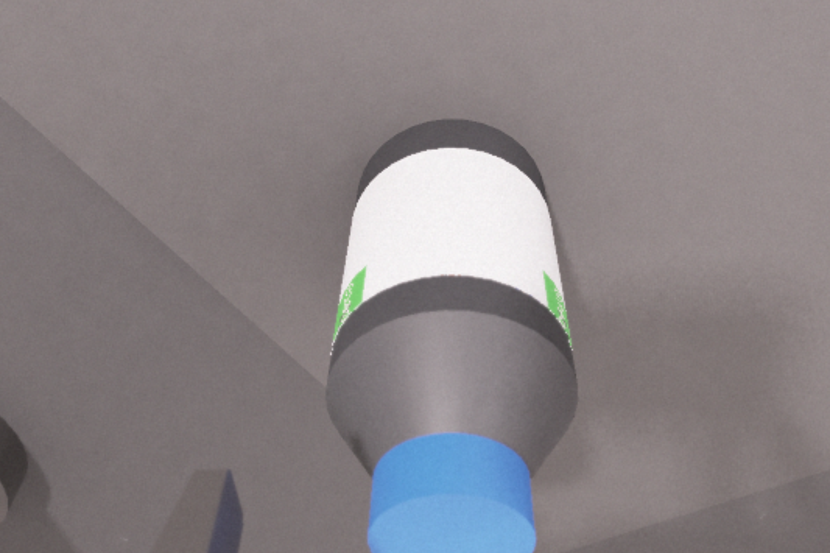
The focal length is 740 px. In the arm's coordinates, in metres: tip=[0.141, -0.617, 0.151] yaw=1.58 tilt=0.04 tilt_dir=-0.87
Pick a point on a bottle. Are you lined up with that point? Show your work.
Bottle: pixel (452, 349)
Going straight down, the gripper lands at: (515, 88)
Offset right in the image ≈ -0.016 m
Offset up in the image ≈ -0.012 m
Image right, in the arm's axes = (cos(yaw), sin(yaw)) = (cos(1.58), sin(1.58)) = (-0.009, 1.000)
Image up, in the arm's axes = (-sin(yaw), cos(yaw)) = (-1.000, -0.009)
Move = offset right * image right + offset up * image up = -0.016 * (-0.009, 1.000) + (-0.012) * (-1.000, -0.009) = (0.012, -0.016) m
New position = tip + move = (0.141, -0.617) + (0.012, -0.016) = (0.153, -0.633) m
Length of the move = sqrt(0.012^2 + (-0.016)^2) = 0.02000 m
Lined up (within 0.02 m)? 0.02000 >= 0.02, so no
